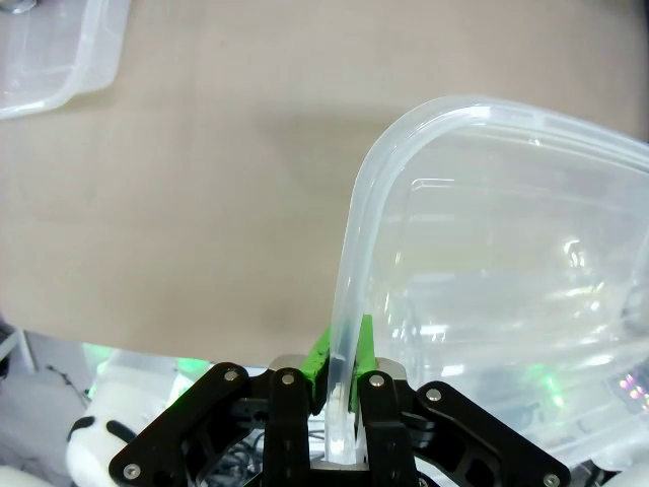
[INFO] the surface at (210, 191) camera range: 33.5 cm.
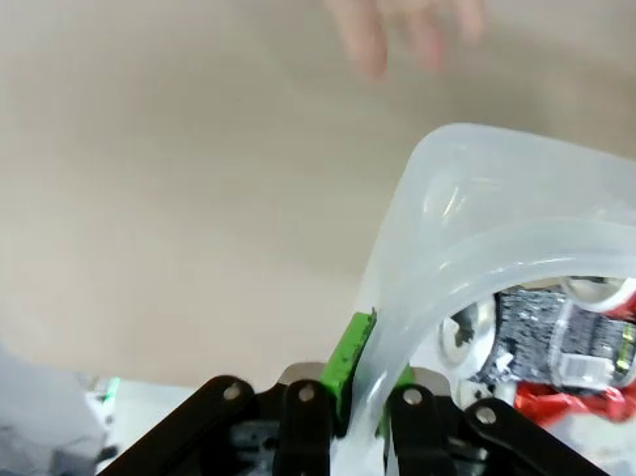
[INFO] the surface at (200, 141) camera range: 34.1 cm.
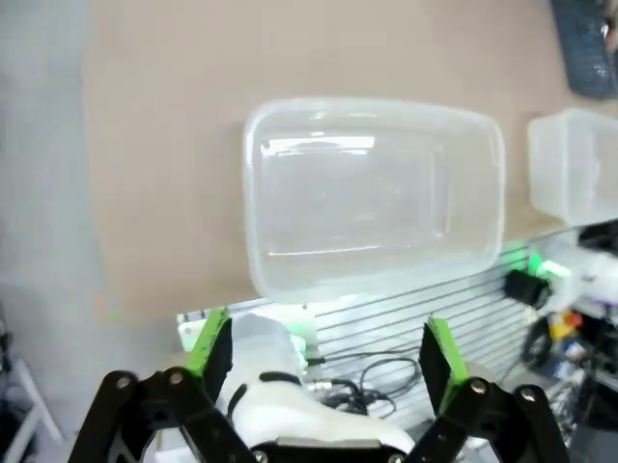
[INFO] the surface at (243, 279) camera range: 45.4 cm.
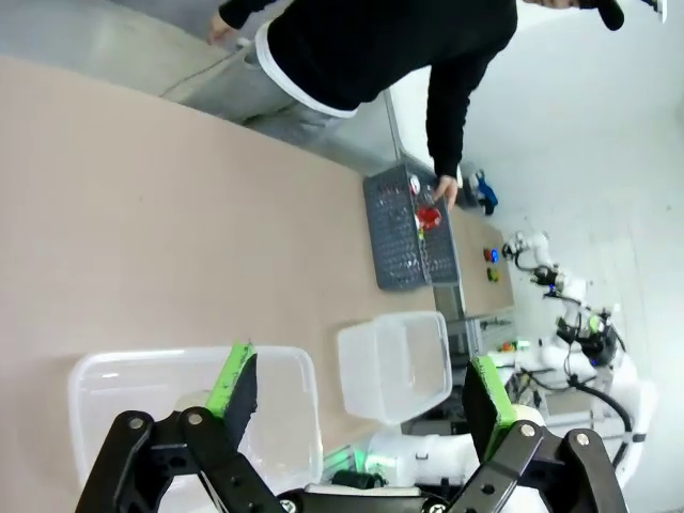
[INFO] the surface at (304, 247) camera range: 86.4 cm.
